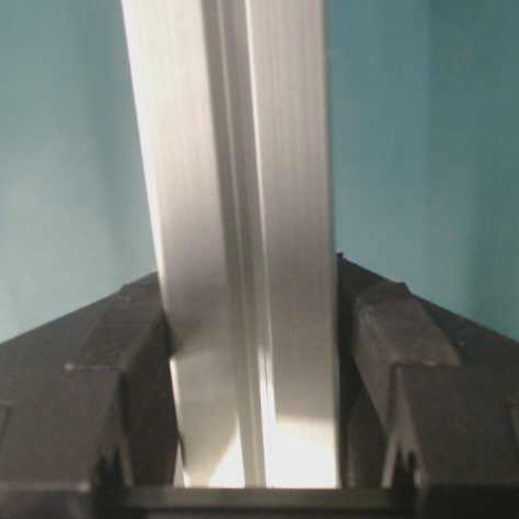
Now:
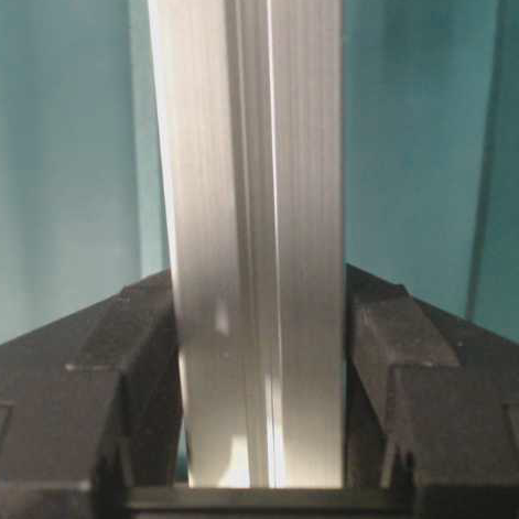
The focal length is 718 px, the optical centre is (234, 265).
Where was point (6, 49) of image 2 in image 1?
out of view
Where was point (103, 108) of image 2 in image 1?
hidden
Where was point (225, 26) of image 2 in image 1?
out of view
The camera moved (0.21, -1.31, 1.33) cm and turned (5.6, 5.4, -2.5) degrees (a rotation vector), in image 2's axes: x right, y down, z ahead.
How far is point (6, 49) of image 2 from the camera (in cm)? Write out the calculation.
In image 1: out of view, so can't triangulate
Depth ~ 34.4 cm
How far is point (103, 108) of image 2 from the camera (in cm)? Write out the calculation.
In image 1: hidden, so can't triangulate
Depth ~ 35.2 cm
